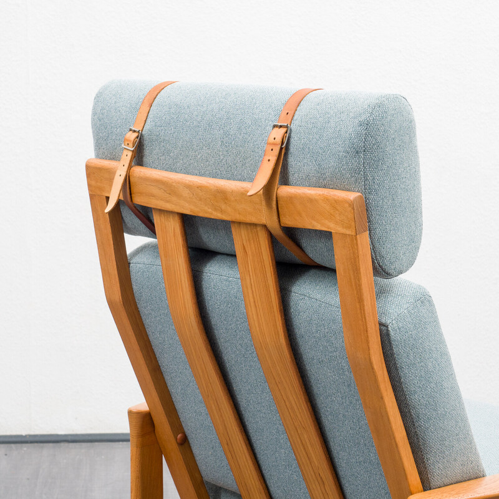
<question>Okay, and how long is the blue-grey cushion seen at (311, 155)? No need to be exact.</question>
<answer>0.5 m</answer>
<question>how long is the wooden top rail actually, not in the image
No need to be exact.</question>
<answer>0.5 m</answer>
